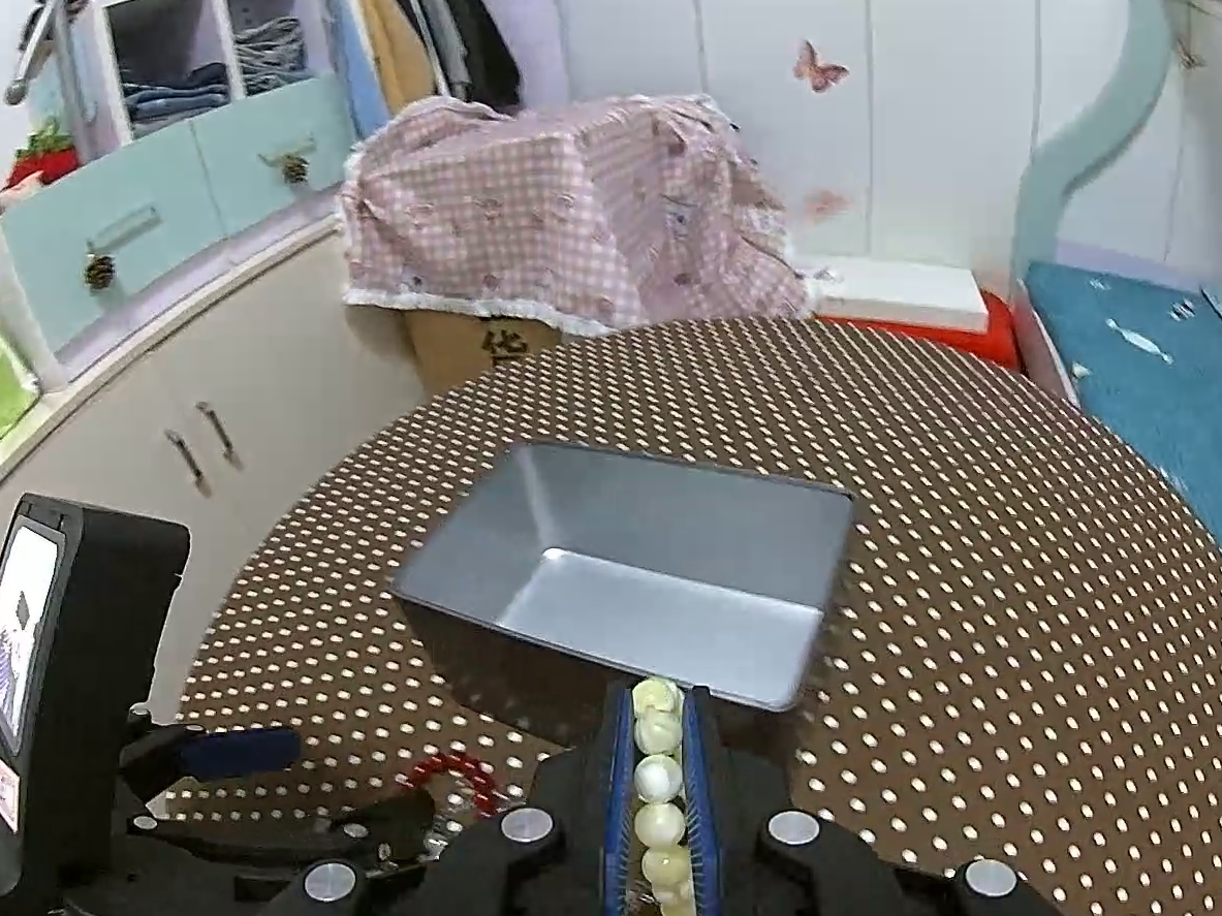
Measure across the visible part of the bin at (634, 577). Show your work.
Real span: about 16.6 cm
Edges: (401, 567), (822, 634)
Apparent span = sqrt((822 - 401)^2 + (634 - 567)^2) = 426 px
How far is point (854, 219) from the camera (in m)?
1.36
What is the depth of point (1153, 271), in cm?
111.1
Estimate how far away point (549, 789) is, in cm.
8.8
